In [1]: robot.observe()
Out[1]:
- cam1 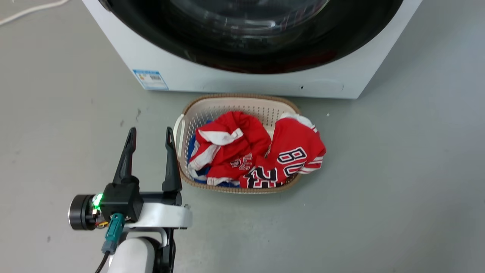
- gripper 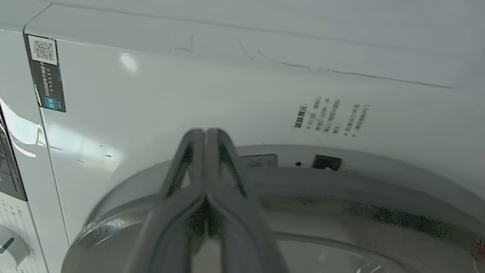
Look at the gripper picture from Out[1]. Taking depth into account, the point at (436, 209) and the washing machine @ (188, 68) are 19.2 cm apart.
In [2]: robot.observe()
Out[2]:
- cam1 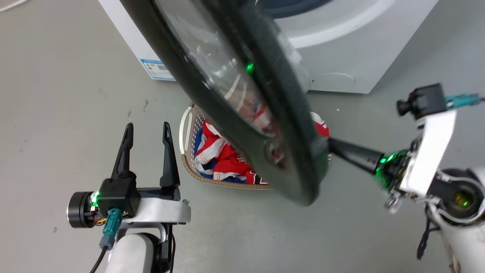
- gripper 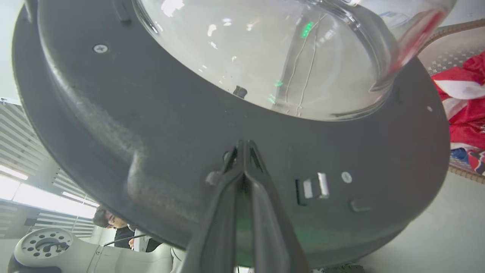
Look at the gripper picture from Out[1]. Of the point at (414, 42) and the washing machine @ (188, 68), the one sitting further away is the point at (414, 42).
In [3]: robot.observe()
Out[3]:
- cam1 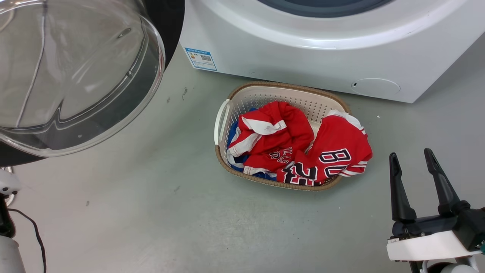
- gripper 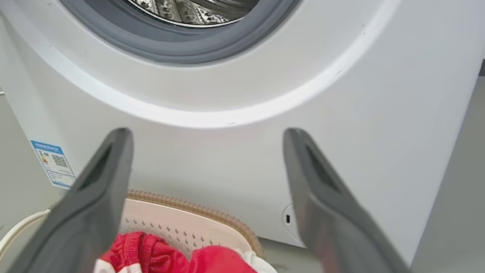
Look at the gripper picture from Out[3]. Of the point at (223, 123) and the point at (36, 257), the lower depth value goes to the point at (36, 257).
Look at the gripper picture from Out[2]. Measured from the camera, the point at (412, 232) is 43.8 cm away.
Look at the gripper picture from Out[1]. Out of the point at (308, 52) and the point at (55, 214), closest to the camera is the point at (308, 52).
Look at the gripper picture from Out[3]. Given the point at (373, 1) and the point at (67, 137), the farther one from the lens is the point at (67, 137).
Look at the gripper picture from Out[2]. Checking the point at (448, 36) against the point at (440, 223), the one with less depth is the point at (448, 36).
